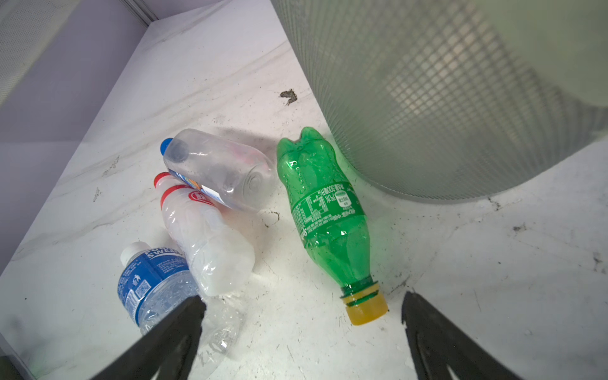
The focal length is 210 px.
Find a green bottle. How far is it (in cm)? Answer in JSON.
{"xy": [326, 210], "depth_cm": 16.6}
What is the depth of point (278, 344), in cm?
20.0
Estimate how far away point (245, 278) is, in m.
0.202
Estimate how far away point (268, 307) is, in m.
0.215
